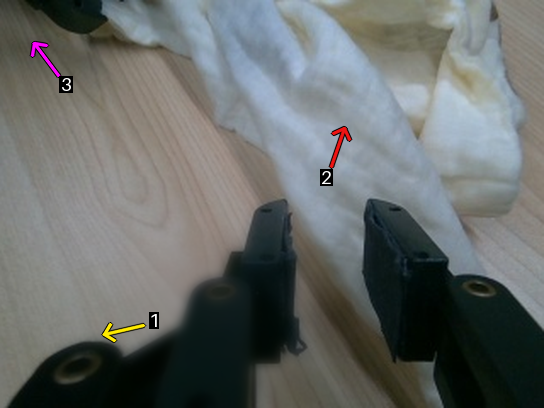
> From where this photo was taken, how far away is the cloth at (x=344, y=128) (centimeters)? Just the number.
11.5
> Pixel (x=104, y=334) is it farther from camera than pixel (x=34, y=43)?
No
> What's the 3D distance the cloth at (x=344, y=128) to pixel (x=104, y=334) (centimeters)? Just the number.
10.3
